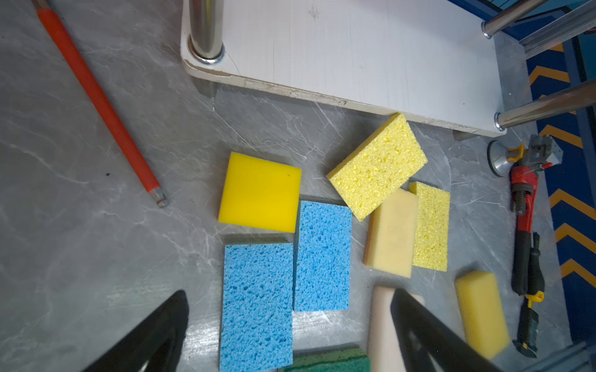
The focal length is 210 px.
If the picture loses rows of pixels from its bottom, does the green sponge at (350, 359) outlast the yellow foam sponge at (386, 160)?

No

If the green sponge at (350, 359) were moved to the opposite side of the gripper, would it then be to the left of the gripper from the camera's view?

Yes

